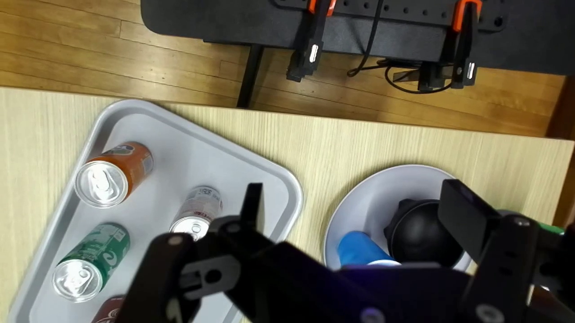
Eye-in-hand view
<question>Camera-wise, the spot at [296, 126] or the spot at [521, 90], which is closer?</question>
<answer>The spot at [296, 126].</answer>
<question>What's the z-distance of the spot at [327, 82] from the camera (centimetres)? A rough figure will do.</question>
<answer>Approximately 122 cm.</answer>
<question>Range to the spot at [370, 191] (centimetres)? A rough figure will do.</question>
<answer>Approximately 51 cm.</answer>
